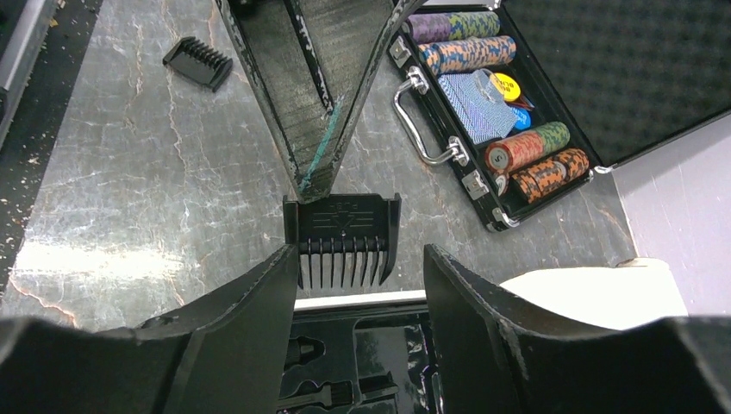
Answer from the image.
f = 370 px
Lateral shift needed to align the end effector with the black comb attachment at (194, 58)? Answer: 6 inches left
Would the hand remain short of the black comb attachment at (194, 58) following a 20 inches forward move along its axis? Answer: Nope
